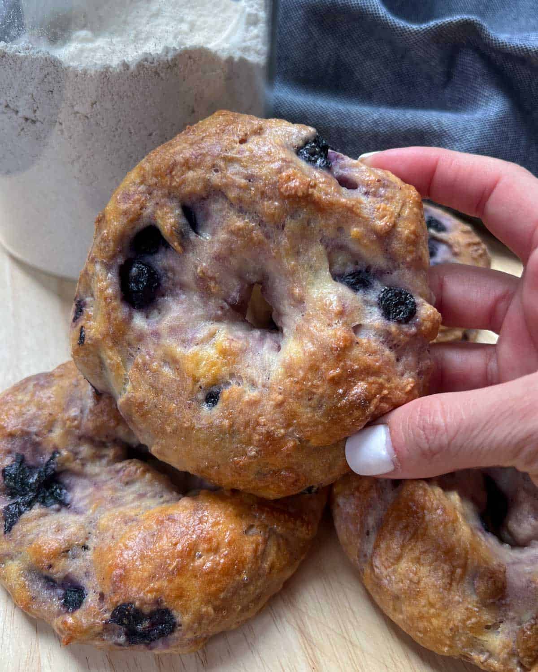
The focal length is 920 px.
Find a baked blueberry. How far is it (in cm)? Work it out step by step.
Position in the image: (142, 623)
Endpoints: (109, 618), (175, 628)
Span in the image = √((175 - 109)² + (628 - 618)²) = 67 px
Real span ≈ 1.7 cm
Depth = focal length × real span / span in the image = 920 × 1.7 / 67 = 23.3 cm
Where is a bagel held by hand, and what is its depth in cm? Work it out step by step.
Position in the image: (211, 278)
Endpoints: (238, 488), (273, 119)
Span in the image = √((273 - 238)² + (488 - 119)²) = 371 px
Real span ≈ 9.5 cm
Depth = focal length × real span / span in the image = 920 × 9.5 / 371 = 23.6 cm
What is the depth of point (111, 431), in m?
0.26
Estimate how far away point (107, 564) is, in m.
0.24
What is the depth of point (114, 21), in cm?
25.7
